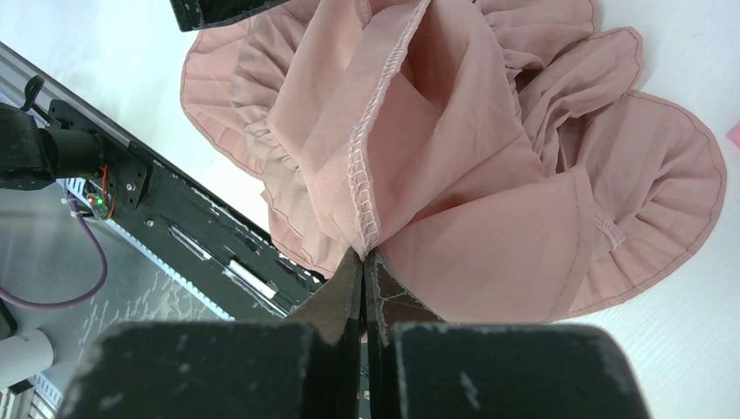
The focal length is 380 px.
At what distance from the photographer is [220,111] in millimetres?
433

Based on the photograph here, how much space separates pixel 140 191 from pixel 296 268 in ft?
0.784

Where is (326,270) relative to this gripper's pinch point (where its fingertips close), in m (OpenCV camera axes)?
(-0.040, 0.044, 0.235)

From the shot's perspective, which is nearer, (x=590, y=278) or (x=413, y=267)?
(x=413, y=267)

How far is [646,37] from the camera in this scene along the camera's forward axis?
28.4cm

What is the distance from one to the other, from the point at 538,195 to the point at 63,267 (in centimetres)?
68.5

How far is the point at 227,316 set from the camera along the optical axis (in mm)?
470

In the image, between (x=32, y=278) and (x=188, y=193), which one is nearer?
(x=188, y=193)

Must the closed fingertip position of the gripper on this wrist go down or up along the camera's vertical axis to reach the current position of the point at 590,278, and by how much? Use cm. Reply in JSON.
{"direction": "down", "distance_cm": 4.0}

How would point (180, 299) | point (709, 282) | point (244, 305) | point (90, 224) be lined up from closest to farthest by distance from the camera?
point (709, 282) < point (244, 305) < point (180, 299) < point (90, 224)

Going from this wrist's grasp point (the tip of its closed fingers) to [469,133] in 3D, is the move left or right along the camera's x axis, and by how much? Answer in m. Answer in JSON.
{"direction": "right", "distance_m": 0.053}

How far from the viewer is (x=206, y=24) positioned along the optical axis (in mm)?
161

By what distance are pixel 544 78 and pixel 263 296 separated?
1.202ft

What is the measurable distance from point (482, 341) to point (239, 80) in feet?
1.066

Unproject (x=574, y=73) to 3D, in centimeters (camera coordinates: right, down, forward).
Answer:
(15.7, -10.4, 28.4)

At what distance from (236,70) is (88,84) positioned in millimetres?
333

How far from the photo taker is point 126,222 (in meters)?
0.510

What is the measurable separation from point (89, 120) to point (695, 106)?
0.665m

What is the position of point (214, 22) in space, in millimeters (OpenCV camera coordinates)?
(-67, -82, 162)

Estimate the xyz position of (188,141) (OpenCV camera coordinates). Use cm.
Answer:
(-21.9, -8.4, 45.8)

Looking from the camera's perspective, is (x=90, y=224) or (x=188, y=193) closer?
(x=188, y=193)

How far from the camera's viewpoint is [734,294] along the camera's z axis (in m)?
0.287

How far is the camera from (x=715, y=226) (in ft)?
0.934

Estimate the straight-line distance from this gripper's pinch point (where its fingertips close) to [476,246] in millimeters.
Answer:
71

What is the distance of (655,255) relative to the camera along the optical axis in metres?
0.301

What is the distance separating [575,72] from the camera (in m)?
0.284

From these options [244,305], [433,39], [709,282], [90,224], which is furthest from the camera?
[90,224]
